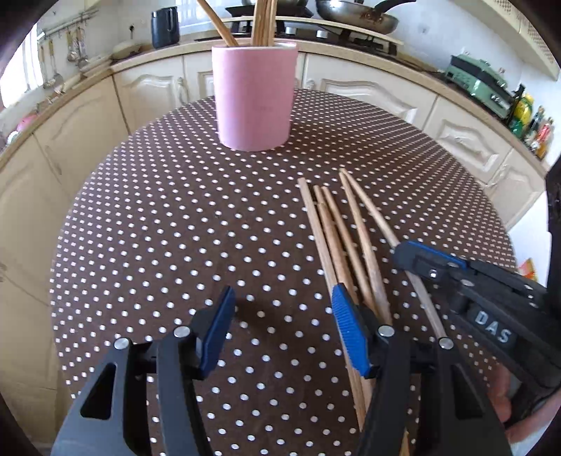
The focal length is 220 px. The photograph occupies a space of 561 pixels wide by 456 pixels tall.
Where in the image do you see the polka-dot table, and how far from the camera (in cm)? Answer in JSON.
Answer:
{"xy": [157, 228], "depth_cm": 15.0}

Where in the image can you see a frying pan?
[354, 15]

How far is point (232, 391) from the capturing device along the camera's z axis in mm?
94

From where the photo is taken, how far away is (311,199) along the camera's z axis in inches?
6.79

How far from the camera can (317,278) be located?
138 mm

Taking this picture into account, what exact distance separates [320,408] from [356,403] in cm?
2.1

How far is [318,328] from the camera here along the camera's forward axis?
120 mm

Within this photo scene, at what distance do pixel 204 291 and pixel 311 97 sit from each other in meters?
0.352

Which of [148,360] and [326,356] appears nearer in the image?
[148,360]

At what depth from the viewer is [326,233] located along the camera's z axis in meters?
0.156

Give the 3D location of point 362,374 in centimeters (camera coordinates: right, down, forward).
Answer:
(2.9, 5.2, 6.4)

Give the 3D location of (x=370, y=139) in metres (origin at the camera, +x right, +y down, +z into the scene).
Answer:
(0.116, -0.126, 0.249)

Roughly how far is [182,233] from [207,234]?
0.020 meters

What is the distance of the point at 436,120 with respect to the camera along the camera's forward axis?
480 mm

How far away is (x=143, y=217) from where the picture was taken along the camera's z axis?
156 mm

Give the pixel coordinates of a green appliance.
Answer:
(481,81)

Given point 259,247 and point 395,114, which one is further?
point 395,114

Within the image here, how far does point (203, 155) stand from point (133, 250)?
119 millimetres

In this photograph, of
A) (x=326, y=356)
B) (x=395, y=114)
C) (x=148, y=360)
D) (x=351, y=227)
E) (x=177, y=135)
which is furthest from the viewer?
(x=395, y=114)

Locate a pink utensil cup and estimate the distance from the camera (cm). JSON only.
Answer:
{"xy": [254, 98], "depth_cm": 16.3}

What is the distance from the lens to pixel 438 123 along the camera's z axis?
1.595 feet
